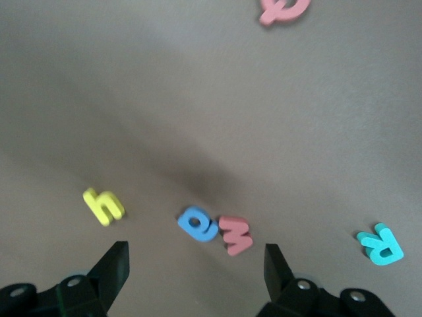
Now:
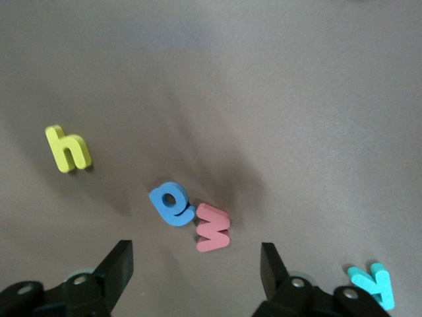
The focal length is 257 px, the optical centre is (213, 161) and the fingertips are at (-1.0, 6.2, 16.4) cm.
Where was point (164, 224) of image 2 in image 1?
[196, 242]
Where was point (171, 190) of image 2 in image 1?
[194, 214]
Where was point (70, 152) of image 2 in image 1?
[107, 207]
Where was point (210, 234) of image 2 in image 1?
[235, 240]
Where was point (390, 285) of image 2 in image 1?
[395, 239]
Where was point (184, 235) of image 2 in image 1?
[215, 246]
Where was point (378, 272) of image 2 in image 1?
[381, 230]
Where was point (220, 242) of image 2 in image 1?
[245, 244]
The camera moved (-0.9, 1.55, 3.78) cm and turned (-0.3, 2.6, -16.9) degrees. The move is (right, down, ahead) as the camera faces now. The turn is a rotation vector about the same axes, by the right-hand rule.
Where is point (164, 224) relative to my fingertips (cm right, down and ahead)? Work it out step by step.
Same point in image 1: (196, 242)
Lens distortion: small
Without the rotation = (196, 242) rotated by (0.3, -2.6, 16.9) degrees = (162, 231)
Shift in y = 231 - 224 = 7 px, too small to triangulate
Depth by eye ~ 19.6 cm
Right of the camera = (x - centre x) * depth / focal length = (164 - 213) * 19.6 / 257 = -3.7 cm
Down from the camera = (y - centre y) * depth / focal length = (224 - 161) * 19.6 / 257 = 4.8 cm
Offset = (right, down, depth) - fingertips = (-3.7, 4.8, 19.6) - (-1.0, 6.2, 16.4) = (-2.7, -1.4, 3.2) cm
Between the fingers? no
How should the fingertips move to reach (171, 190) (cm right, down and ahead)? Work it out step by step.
Same point in image 1: (194, 214)
Lens distortion: small
Without the rotation = (194, 214) rotated by (0.3, -2.6, 16.9) degrees = (168, 203)
Shift in y = 203 - 190 = 13 px
Pixels from centre = 203 - 161 = 42 px
Depth = (focal length * move down - pixels from centre * move ahead) / shift = (257 * 1.55 - 42 * 3.78) / 13 = (398.35 - 158.76) / 13 = 239.59 / 13 = 18.4 cm
Right of the camera = (x - centre x) * depth / focal length = (171 - 213) * 18.4 / 257 = -3.0 cm
Down from the camera = (y - centre y) * depth / focal length = (190 - 161) * 18.4 / 257 = 2.1 cm
Offset = (right, down, depth) - fingertips = (-3.0, 2.1, 18.4) - (-1.0, 6.2, 16.4) = (-2.0, -4.1, 2.0) cm
Between the fingers? no
